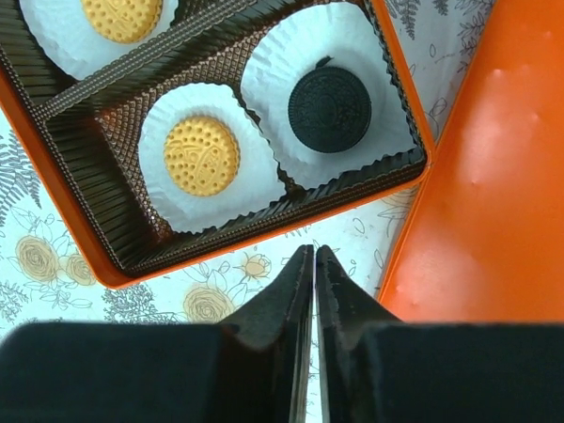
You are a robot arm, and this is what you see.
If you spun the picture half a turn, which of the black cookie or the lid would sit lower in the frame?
the black cookie
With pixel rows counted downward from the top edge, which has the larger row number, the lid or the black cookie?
the lid
